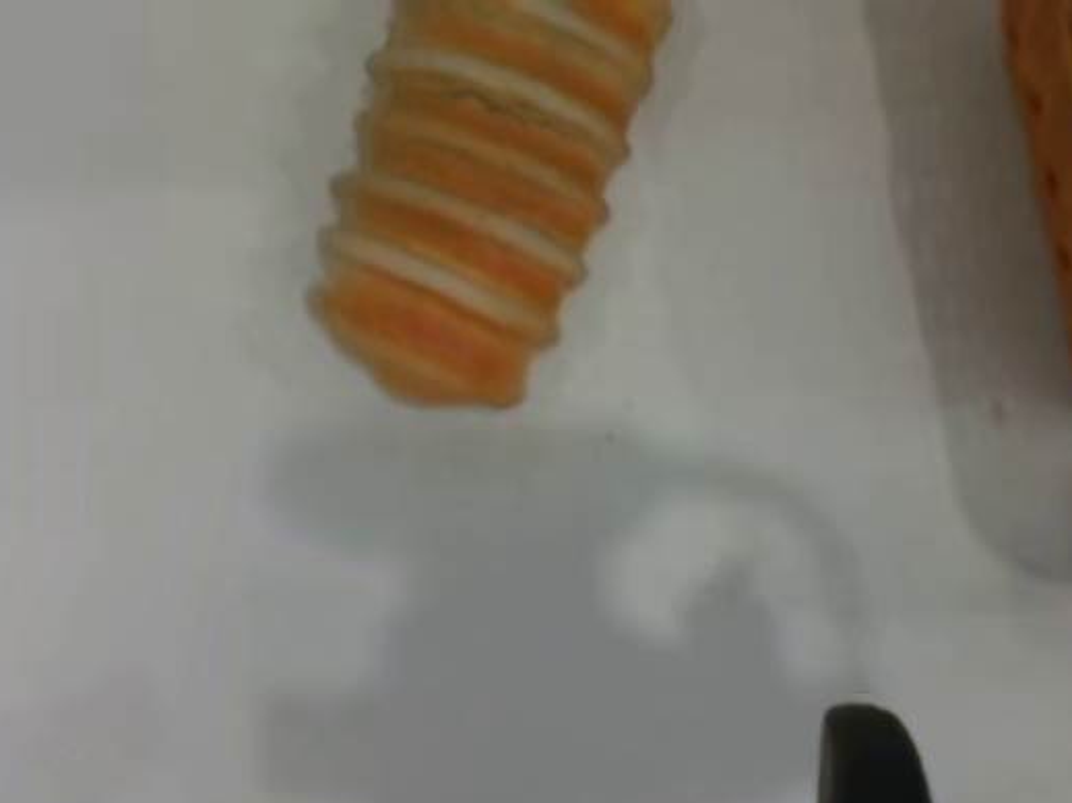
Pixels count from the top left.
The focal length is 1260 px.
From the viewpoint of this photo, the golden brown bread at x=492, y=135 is 290 millimeters away.
